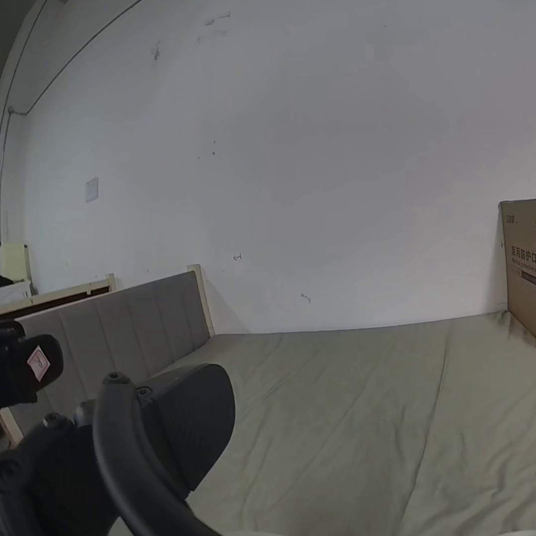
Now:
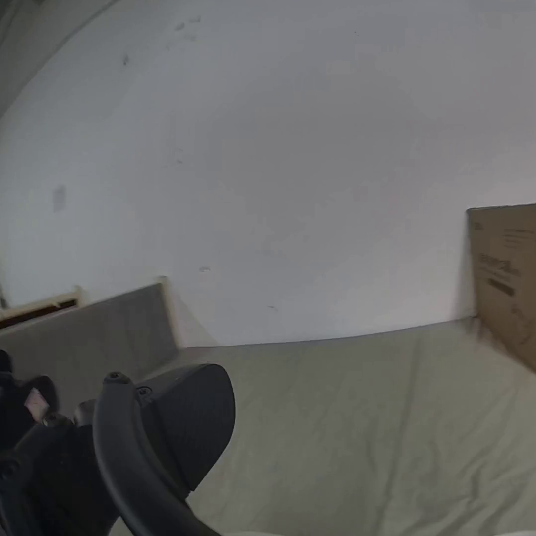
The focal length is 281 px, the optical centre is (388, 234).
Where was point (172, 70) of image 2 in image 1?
[203, 66]
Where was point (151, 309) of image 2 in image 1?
[184, 296]
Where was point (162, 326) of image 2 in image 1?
[194, 314]
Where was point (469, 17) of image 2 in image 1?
[498, 9]
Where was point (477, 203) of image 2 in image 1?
[509, 195]
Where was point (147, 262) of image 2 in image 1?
[180, 252]
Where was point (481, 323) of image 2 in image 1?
[512, 316]
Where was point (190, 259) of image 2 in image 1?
[223, 249]
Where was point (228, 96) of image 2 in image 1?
[261, 90]
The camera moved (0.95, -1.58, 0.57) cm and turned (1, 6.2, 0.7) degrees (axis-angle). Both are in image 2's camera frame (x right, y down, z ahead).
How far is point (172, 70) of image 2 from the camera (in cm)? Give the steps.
Match in image 1: (203, 66)
Lens distortion: too large to triangulate
Depth ≈ 108.2 cm
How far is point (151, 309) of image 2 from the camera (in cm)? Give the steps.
Match in image 1: (184, 296)
Lens distortion: too large to triangulate
Depth ≈ 96.6 cm
